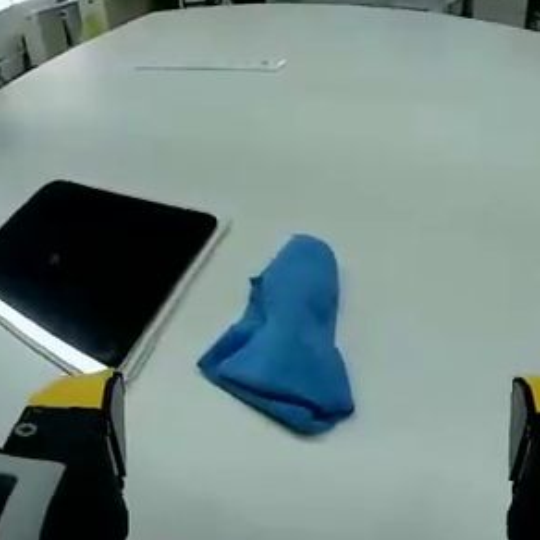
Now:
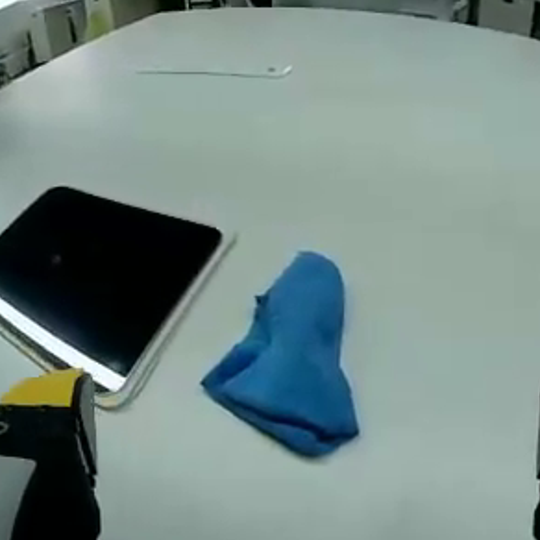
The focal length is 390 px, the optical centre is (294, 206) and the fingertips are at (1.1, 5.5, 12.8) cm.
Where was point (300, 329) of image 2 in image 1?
[294, 309]
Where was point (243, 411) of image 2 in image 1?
[238, 390]
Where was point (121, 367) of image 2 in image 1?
[118, 350]
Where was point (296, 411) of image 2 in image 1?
[292, 388]
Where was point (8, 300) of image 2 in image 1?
[7, 294]
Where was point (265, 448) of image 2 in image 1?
[260, 426]
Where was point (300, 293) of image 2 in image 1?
[294, 274]
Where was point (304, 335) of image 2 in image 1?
[298, 315]
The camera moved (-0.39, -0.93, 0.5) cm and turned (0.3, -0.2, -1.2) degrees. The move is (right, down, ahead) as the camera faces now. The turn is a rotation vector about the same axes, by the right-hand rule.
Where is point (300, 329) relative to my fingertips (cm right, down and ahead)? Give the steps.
Same point in image 1: (294, 309)
Lens distortion: too large to triangulate
Depth by eye ≈ 20.7 cm
Right of the camera ≈ 0.3 cm
Down from the camera ≈ 6.8 cm
Offset = (right, down, depth) − fingertips = (0.3, 6.8, 20.7) − (1.1, 5.5, 12.8) = (-0.8, 1.3, 7.9) cm
Between the fingers? no
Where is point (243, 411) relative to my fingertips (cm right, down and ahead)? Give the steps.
Same point in image 1: (238, 390)
Lens distortion: too large to triangulate
Depth by eye ≈ 18.4 cm
Right of the camera ≈ -2.7 cm
Down from the camera ≈ 10.8 cm
Offset = (right, down, depth) − fingertips = (-2.7, 10.8, 18.4) − (1.1, 5.5, 12.8) = (-3.8, 5.3, 5.6) cm
Between the fingers? no
